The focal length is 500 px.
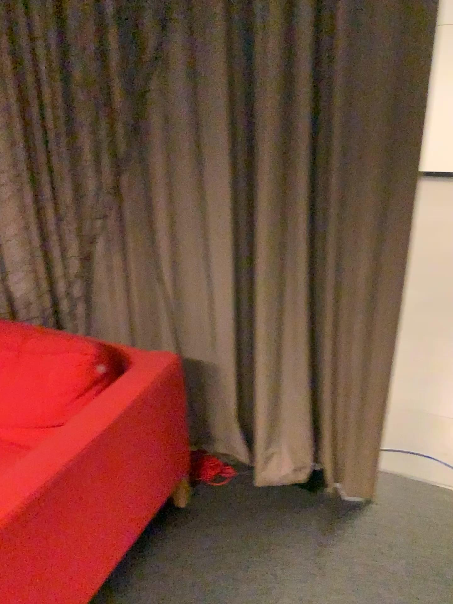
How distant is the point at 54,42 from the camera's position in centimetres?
163

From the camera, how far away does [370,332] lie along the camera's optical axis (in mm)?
1639

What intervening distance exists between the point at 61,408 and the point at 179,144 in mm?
914

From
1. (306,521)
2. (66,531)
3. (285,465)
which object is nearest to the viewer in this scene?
(66,531)

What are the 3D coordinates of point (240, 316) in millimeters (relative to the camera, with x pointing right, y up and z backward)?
(56, -77, -1859)

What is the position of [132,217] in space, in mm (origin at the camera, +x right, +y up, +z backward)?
(-330, 277, -1773)

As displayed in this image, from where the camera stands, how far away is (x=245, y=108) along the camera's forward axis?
5.23ft

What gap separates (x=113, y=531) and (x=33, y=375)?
537mm

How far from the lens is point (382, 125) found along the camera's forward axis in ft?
4.57

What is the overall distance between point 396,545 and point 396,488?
0.27 m

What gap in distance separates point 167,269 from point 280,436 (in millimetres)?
765

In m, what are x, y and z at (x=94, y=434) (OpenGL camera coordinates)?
(-0.35, -0.37, -1.34)

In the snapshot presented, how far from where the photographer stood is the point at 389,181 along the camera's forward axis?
4.74 ft

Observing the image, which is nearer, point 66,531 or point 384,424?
point 66,531

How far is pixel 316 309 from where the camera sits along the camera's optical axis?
1741 millimetres

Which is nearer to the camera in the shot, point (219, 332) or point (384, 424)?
point (219, 332)

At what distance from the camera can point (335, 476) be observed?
189 centimetres

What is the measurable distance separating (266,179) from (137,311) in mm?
721

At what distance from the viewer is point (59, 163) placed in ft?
5.85

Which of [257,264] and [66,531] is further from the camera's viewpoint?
[257,264]

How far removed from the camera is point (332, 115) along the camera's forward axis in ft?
4.69

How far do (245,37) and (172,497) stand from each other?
5.28 ft

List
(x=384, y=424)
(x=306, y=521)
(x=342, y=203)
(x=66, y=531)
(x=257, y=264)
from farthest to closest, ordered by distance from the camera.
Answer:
(x=384, y=424), (x=306, y=521), (x=257, y=264), (x=342, y=203), (x=66, y=531)
